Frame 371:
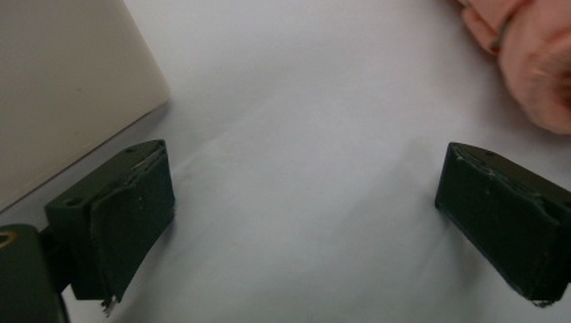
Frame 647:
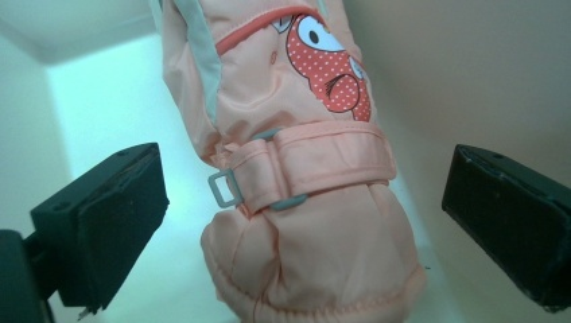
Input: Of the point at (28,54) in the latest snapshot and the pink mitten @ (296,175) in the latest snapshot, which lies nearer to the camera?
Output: The pink mitten @ (296,175) in the latest snapshot.
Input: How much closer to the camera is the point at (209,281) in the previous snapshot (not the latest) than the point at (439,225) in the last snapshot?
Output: 9.1 cm.
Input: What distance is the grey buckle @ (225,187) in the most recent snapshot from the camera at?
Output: About 10.4 cm.
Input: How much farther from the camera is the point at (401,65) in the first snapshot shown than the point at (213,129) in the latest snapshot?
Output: 2.4 cm.
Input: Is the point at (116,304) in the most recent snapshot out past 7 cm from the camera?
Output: Yes.
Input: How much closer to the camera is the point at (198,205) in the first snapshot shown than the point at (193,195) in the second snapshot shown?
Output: 9.0 cm.
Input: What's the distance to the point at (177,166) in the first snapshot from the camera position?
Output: About 10.3 cm.
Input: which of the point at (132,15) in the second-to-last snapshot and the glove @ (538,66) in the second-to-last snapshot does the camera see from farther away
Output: The point at (132,15) in the second-to-last snapshot.
